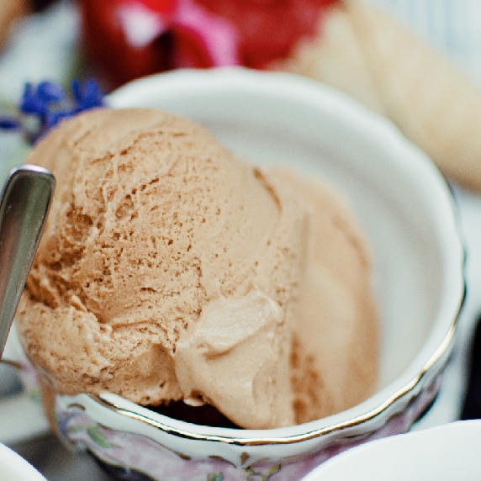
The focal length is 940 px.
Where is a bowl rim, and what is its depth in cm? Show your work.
Location: (361, 128)
Edges: (270, 74), (354, 427)
Span in the image = √((354 − 270)² + (427 − 74)²) = 363 px
True span ≈ 8.5 cm
Distance = focal length × true span ÷ span in the image = 940 × 8.5 ÷ 363 = 22.0 cm
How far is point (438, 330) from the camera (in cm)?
19.8
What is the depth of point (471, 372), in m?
0.239
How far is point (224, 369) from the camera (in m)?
0.182
